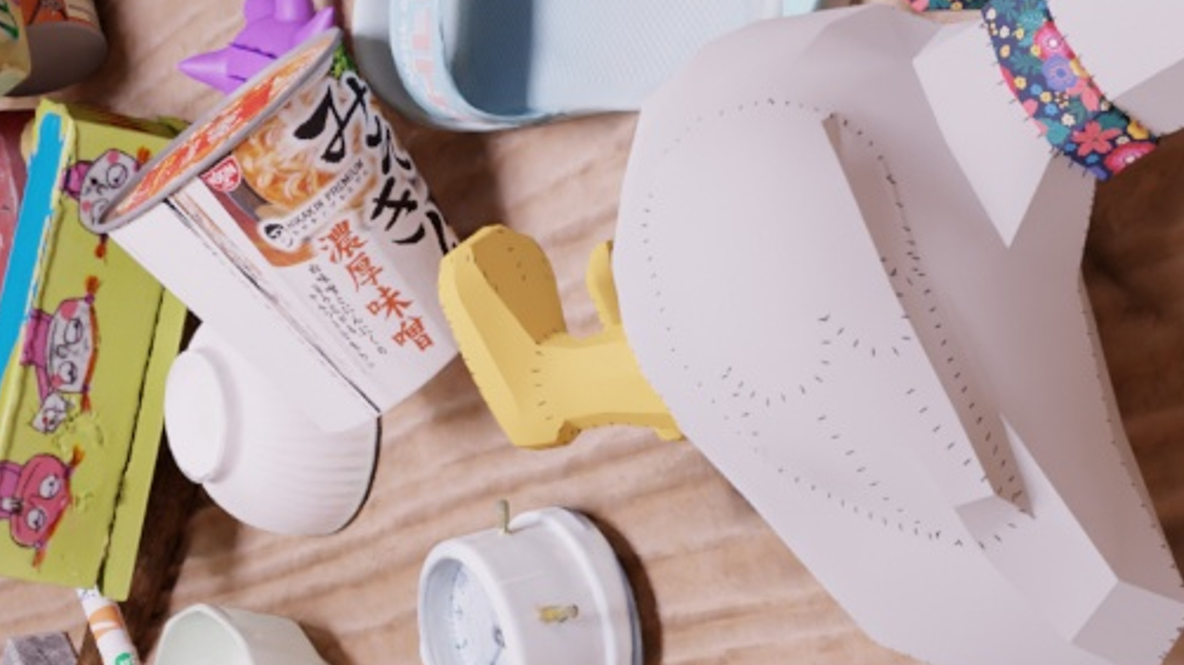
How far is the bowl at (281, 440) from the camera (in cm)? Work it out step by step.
Edges: (165, 385), (366, 501)
Real size ≈ 10.5 cm
Size in pixels = √((366 − 165)² + (501 − 385)²) = 232 px
Focal length ≈ 2160 px
Distance from the camera = focal length × real size / size in pixels = 2160 × 10.5 / 232 = 97.8 cm
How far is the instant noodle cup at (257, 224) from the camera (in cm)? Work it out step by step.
Edges: (211, 111), (425, 387)
Real size ≈ 13.8 cm
Size in pixels = √((425 − 211)² + (387 − 111)²) = 349 px
Distance from the camera = focal length × real size / size in pixels = 2160 × 13.8 / 349 = 85.4 cm
